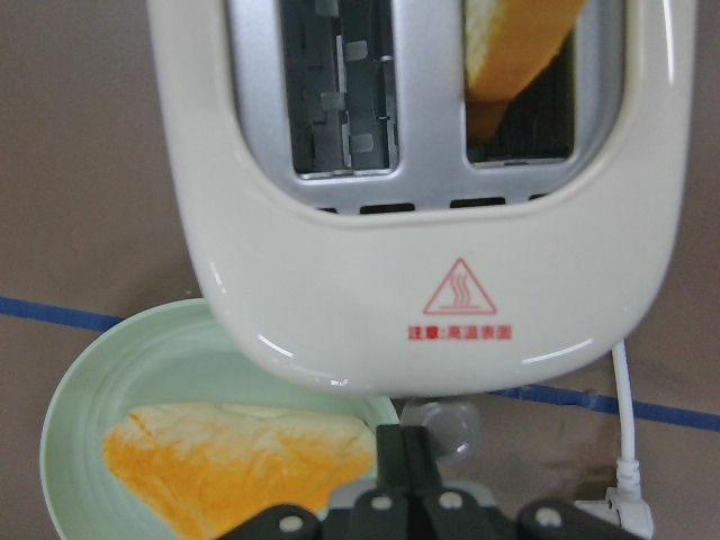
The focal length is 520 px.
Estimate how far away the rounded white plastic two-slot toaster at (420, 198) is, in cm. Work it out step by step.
Physical span ≈ 12.1 cm
Edges: (178, 198), (681, 198)
Span in the image = 681 - 178 = 503 px
Depth = focal length · physical span / span in the image = 520 · 12.1 / 503 = 12.5 cm
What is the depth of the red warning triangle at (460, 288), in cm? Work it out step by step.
Physical span ≈ 1.3 cm
Edges: (460, 259), (460, 314)
Span in the image = 314 - 259 = 55 px
Depth = focal length · physical span / span in the image = 520 · 1.3 / 55 = 12.3 cm
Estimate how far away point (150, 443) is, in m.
0.261
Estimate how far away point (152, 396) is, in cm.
28.8
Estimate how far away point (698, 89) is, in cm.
27.0
